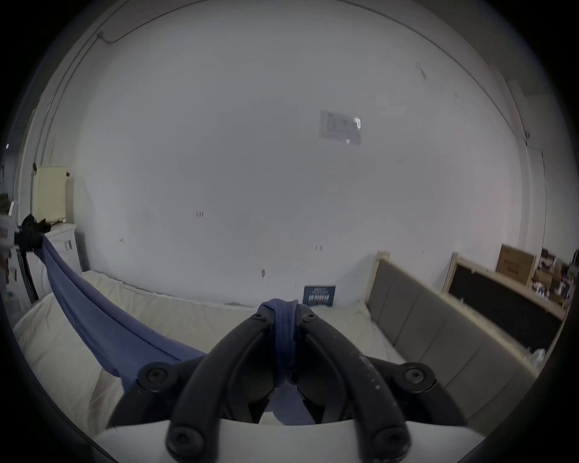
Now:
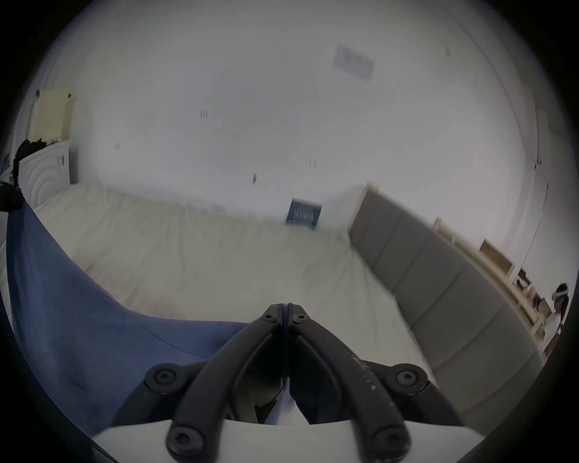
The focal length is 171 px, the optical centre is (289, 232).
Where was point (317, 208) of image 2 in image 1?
[331, 287]
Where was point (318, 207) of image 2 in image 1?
[332, 286]
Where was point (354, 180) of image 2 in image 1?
[363, 251]
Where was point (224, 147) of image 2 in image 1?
[227, 246]
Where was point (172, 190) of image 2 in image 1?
[184, 289]
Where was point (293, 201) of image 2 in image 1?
[306, 287]
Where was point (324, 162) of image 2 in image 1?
[329, 243]
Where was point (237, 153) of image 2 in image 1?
[241, 250]
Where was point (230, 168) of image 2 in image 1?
[238, 266]
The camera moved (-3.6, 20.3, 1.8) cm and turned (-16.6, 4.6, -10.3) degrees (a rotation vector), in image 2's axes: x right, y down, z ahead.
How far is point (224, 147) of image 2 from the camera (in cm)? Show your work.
In image 1: (227, 246)
Lens distortion: too large to triangulate
Estimated depth ~ 75.7 cm
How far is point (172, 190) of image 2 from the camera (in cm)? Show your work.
In image 1: (184, 289)
Lens distortion: too large to triangulate
Estimated depth ~ 81.3 cm
